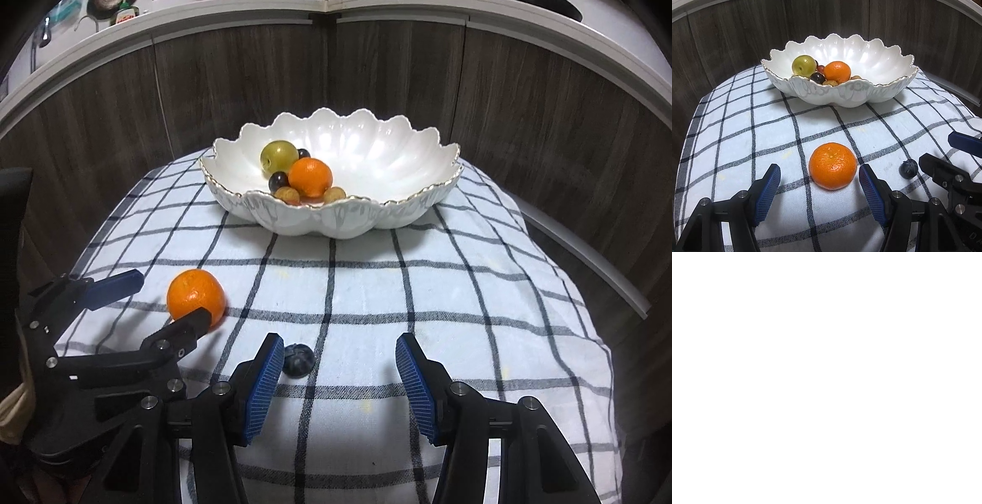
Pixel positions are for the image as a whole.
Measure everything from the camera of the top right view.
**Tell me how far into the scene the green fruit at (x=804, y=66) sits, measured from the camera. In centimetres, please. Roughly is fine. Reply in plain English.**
Roughly 25 cm.

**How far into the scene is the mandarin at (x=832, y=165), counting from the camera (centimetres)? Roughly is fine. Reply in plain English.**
Looks like 12 cm.

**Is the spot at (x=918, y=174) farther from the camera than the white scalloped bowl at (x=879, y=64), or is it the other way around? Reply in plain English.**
The white scalloped bowl at (x=879, y=64) is further away.

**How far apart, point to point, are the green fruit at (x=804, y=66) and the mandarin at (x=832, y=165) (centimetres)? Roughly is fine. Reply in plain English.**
Looks like 20 cm.

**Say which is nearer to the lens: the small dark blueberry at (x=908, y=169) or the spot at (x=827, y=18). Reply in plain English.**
The nearer one is the small dark blueberry at (x=908, y=169).

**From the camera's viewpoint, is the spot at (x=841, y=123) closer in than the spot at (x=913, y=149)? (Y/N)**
N

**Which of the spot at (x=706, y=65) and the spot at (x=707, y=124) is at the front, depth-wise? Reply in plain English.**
The spot at (x=707, y=124) is closer.

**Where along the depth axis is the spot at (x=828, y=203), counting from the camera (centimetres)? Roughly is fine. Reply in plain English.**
12 cm.

